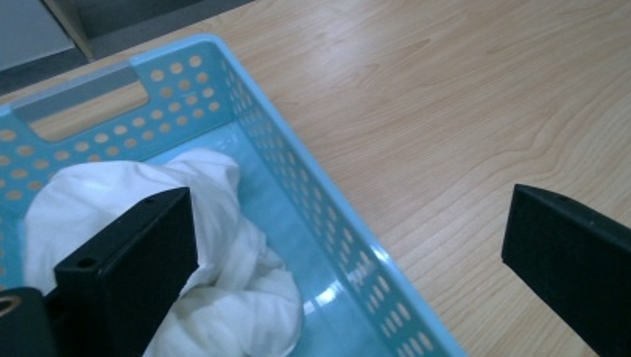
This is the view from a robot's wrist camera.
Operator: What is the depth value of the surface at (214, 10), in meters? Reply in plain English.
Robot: Depth: 1.492 metres.
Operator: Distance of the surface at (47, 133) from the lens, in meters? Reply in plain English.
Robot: Looks like 0.290 metres.
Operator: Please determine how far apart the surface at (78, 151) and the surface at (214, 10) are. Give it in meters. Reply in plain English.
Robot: Straight line: 1.454 metres.
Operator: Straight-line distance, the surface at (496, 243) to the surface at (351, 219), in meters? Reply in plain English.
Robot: Roughly 0.139 metres.
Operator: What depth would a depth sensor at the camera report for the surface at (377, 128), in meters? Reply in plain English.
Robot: I'd say 0.305 metres.
